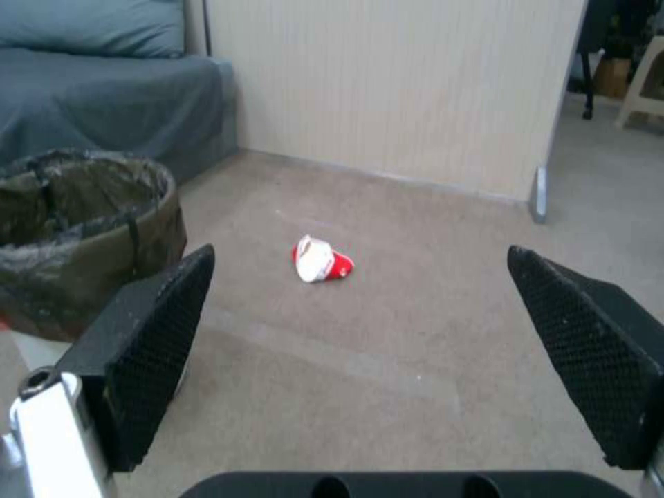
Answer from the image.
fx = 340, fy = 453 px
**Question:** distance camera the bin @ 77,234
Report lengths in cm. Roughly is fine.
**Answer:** 38 cm

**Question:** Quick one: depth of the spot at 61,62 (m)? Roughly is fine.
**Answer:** 1.06 m

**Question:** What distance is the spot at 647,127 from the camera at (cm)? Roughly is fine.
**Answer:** 242 cm

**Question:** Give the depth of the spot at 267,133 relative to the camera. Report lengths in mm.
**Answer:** 1523 mm

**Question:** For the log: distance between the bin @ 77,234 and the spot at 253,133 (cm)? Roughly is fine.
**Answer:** 123 cm

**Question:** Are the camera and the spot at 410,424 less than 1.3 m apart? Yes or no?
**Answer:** Yes

